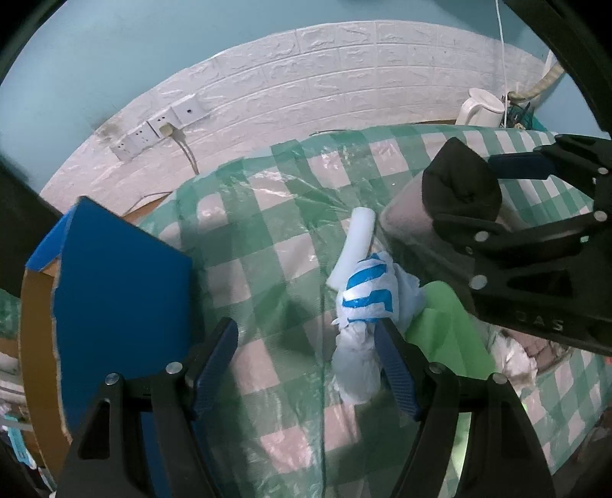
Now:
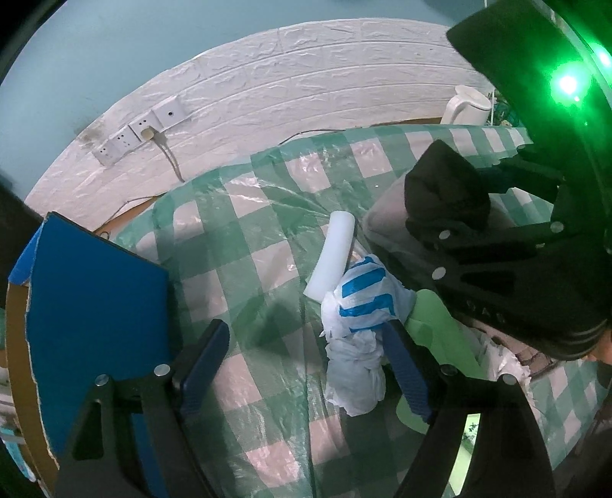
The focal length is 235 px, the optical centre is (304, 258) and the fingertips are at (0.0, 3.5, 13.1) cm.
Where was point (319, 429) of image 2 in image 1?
[334, 415]
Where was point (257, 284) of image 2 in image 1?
[279, 273]
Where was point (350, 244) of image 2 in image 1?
[371, 239]
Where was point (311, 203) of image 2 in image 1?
[331, 199]
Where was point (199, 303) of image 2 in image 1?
[222, 291]
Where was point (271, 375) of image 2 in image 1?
[289, 360]
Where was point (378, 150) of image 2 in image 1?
[395, 151]
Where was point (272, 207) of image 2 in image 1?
[294, 201]
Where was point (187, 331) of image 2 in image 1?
[209, 318]
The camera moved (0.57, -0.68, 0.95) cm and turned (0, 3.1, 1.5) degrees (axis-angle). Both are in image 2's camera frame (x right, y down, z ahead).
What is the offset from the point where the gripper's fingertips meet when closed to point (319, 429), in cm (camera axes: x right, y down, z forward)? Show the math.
Match in image 1: (334, 415)
Lens distortion: too large to triangulate
Estimated depth ≈ 12.8 cm
Right of the camera ≈ 1.0 cm
Down from the camera ≈ 11.5 cm
From the fingertips = (right, down, depth) - fingertips = (1.0, 11.5, 12.8) - (0.0, 3.5, 13.1) = (1.0, 8.0, -0.3) cm
Is that point where the fingertips would close? no
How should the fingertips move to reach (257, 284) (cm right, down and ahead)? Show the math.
Match in image 1: (279, 273)
Lens distortion: small
With the camera's turn undone = (279, 273) rotated by (0, -3.1, -1.5) degrees = (266, 274)
Parallax in y = 274 - 284 = -10 px
Pixels from centre = 274 - 258 = 16 px
Depth = (focal length * move down - pixels from centre * move ahead) / parallax = (235 * (-0.68) - 16 * 0.95) / (-10) = (-159.8 - 15.2) / (-10) = -175 / (-10) = 17.5 cm
Right of the camera = (x - centre x) * depth / focal length = (257 - 304) * 17.5 / 235 = -3.5 cm
Down from the camera = (y - centre y) * depth / focal length = (284 - 258) * 17.5 / 235 = 1.9 cm
From the fingertips = (right, down, depth) - fingertips = (-3.5, 1.9, 17.5) - (0.0, 3.5, 13.1) = (-3.5, -1.6, 4.4) cm
Is that point where the fingertips would close? no
